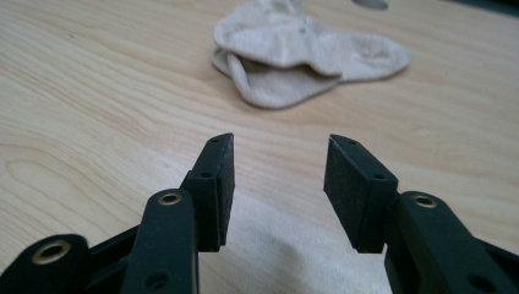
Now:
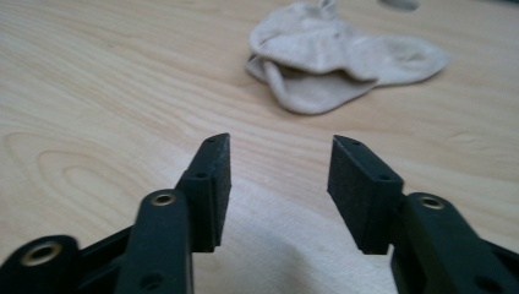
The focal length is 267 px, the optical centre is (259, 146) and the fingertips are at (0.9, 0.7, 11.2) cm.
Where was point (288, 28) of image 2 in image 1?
[253, 21]
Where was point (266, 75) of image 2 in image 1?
[229, 68]
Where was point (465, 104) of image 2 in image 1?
[426, 101]
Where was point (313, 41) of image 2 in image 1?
[278, 35]
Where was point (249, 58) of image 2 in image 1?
[214, 51]
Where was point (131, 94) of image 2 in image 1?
[89, 86]
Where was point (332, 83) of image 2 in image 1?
[296, 78]
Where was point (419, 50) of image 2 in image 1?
[384, 48]
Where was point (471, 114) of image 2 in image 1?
[431, 110]
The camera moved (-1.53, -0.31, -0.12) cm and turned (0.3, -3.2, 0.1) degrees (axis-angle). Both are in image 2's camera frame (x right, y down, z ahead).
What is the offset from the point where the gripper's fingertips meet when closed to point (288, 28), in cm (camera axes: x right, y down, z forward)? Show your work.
In image 1: (253, 21)
Lens distortion: small
Corrected for the turn = (253, 21) rotated by (-0.3, 3.2, -0.1) degrees = (268, 23)
Parallax in x = 268 - 288 = -20 px
Pixels from centre = 268 - 259 = 9 px
Depth = (focal length × move right - pixels from centre × move ahead) / parallax = (267 × (-1.53) - 9 × (-0.12)) / (-20) = (-408.51 - (-1.08)) / (-20) = -407.43 / (-20) = 20.4 cm
Right of the camera = (x - centre x) × depth / focal length = (288 - 259) × 20.4 / 267 = 2.2 cm
Down from the camera = (y - centre y) × depth / focal length = (28 - 146) × 20.4 / 267 = -9.0 cm
From the fingertips = (right, down, depth) - fingertips = (2.2, -9.0, 20.4) - (0.9, 0.7, 11.2) = (1.3, -9.7, 9.2) cm
Between the fingers? no
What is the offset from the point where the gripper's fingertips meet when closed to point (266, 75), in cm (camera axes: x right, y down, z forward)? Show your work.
In image 1: (229, 68)
Lens distortion: small
Corrected for the turn = (229, 68) rotated by (-0.3, 3.2, -0.1) degrees = (244, 70)
Parallax in x = 244 - 266 = -22 px
Pixels from centre = 244 - 259 = -15 px
Depth = (focal length × move right - pixels from centre × move ahead) / parallax = (267 × (-1.53) - (-15) × (-0.12)) / (-22) = (-408.51 - 1.8) / (-22) = -410.31 / (-22) = 18.7 cm
Right of the camera = (x - centre x) × depth / focal length = (266 - 259) × 18.7 / 267 = 0.5 cm
Down from the camera = (y - centre y) × depth / focal length = (75 - 146) × 18.7 / 267 = -5.0 cm
From the fingertips = (right, down, depth) - fingertips = (0.5, -5.0, 18.7) - (0.9, 0.7, 11.2) = (-0.4, -5.7, 7.5) cm
Between the fingers? no
